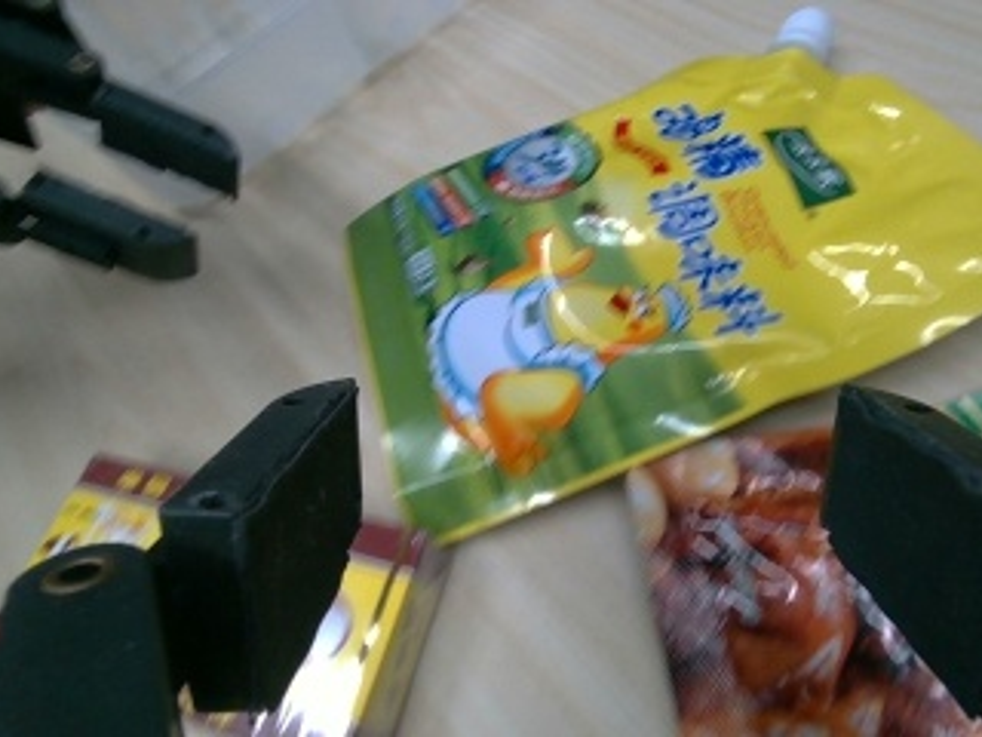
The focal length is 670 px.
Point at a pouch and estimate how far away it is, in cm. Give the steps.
Position in the image: (692, 259)
Edges: (375, 387), (969, 137)
Span in the image = sqrt((969 - 375)**2 + (387 - 137)**2) = 644 px
Actual span ~ 20.0 cm
Depth = focal length * actual span / span in the image = 670 * 20.0 / 644 = 20.8 cm
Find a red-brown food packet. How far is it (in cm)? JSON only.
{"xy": [753, 615], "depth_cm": 15.8}
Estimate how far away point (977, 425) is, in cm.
17.1
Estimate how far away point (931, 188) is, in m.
0.199
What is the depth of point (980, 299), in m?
0.173
